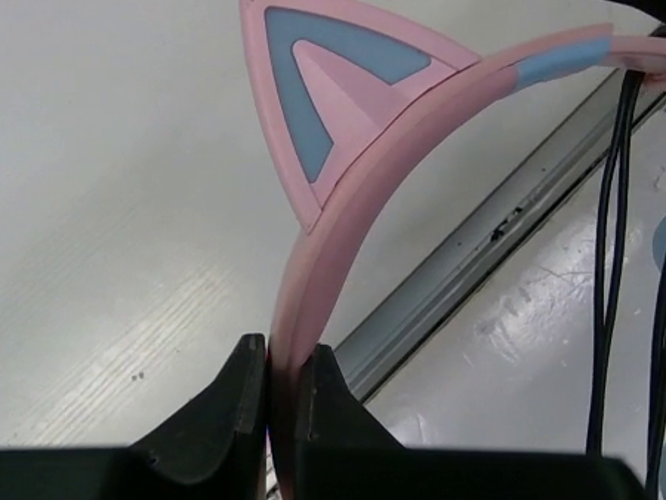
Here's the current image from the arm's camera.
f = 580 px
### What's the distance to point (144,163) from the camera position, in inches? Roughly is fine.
16

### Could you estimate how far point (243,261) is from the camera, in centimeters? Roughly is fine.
42

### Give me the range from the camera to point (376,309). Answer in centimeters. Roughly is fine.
42

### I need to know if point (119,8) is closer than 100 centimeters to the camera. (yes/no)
Yes.

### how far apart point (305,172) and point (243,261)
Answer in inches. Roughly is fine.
12

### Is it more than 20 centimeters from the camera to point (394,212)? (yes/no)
Yes.

